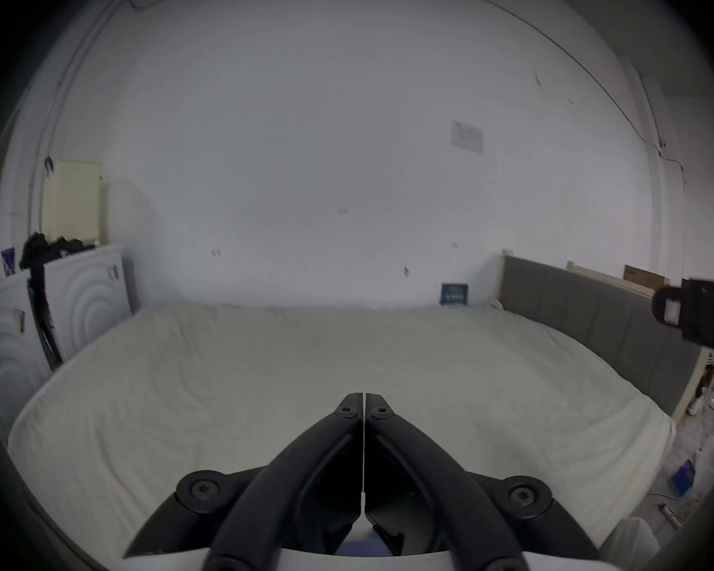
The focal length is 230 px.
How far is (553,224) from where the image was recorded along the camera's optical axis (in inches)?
49.32

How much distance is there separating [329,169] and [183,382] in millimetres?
1028

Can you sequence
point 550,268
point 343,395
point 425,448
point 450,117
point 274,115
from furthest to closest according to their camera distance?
point 450,117
point 274,115
point 550,268
point 343,395
point 425,448

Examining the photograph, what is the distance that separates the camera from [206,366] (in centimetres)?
54.7

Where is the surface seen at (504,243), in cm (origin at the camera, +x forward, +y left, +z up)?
(123.9, -90.8, 26.8)

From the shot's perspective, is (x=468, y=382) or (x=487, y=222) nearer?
(x=468, y=382)

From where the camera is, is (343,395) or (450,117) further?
(450,117)

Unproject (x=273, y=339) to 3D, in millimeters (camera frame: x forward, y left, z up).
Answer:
(757, 290, -184)

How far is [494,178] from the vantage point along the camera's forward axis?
1.13m

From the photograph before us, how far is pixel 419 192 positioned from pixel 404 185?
90mm

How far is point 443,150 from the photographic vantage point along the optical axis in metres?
1.07

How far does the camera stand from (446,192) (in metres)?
1.13

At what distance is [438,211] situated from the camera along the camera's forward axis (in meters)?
1.15

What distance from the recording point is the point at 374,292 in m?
1.20

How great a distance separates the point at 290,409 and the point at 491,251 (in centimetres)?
132.6

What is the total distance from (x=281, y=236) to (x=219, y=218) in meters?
0.34

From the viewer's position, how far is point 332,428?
76mm

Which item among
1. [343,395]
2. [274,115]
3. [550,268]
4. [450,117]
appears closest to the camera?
[343,395]

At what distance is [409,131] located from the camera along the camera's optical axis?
1021mm

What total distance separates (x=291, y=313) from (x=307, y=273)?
22.8 cm

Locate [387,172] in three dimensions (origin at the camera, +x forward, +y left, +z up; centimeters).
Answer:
(106.3, -14.5, 56.3)

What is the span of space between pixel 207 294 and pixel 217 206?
1.503ft
